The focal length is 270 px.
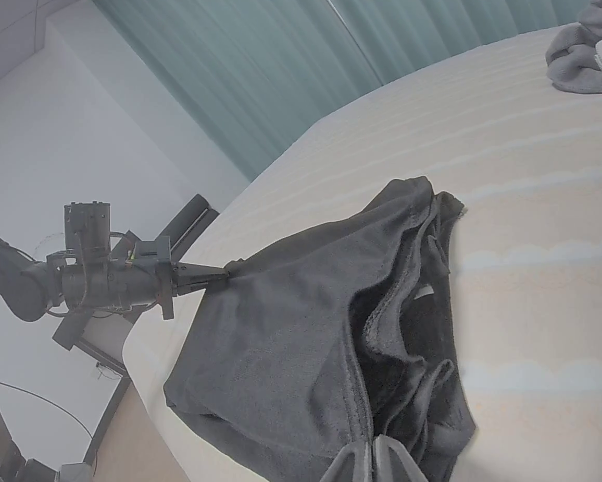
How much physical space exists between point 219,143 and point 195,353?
2601 millimetres

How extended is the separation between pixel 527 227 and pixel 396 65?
5.283 feet

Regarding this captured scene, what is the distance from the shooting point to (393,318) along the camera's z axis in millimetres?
125

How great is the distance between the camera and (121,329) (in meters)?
2.039

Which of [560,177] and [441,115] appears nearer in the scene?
[560,177]

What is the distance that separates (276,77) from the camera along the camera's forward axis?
181.4cm

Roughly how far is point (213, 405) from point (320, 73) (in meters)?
1.888

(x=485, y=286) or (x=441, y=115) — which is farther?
(x=441, y=115)

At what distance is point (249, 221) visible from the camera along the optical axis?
637 mm

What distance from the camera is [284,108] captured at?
1.975 metres

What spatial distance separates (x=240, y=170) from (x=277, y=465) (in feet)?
9.147

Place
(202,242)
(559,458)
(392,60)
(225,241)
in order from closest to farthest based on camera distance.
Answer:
1. (559,458)
2. (225,241)
3. (202,242)
4. (392,60)

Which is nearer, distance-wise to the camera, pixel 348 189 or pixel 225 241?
pixel 348 189

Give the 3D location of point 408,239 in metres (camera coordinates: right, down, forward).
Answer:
(0.070, -0.003, 0.170)

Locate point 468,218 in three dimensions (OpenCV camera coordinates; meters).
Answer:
(0.123, -0.022, 0.180)

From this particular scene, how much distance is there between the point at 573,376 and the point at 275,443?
0.508 ft

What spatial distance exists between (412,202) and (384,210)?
0.024 m

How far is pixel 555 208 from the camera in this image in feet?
0.426

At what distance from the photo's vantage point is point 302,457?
0.384 feet

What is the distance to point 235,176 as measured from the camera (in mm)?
2673

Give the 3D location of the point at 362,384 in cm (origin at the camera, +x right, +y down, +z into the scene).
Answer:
(2.5, 6.1, 10.3)

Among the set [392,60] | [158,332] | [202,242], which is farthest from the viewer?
[392,60]

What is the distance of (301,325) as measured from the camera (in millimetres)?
190
